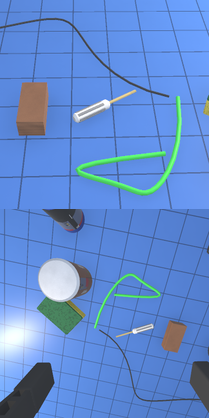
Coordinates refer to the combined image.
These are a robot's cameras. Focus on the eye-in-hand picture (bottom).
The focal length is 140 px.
Is the sponge at pixel (61, 314) more than 0.4 m from where the picture was taken? (yes/no)
No.
Compute the depth of the surface at (108, 274) in camera coordinates. (Unit: metres)
0.330
Compute the depth of the can at pixel (63, 280) in camera coordinates. (Unit: metres)
0.235
In the actual world, the sponge at pixel (61, 314) is how far from the can at pixel (63, 280) (metres)?
0.119
If I drew a straight line from the surface at (149, 232) to the block at pixel (173, 336), how long would it be (metres)?
0.247
I'd like the distance from the camera to the block at pixel (173, 336). (Unit: metres)
0.318
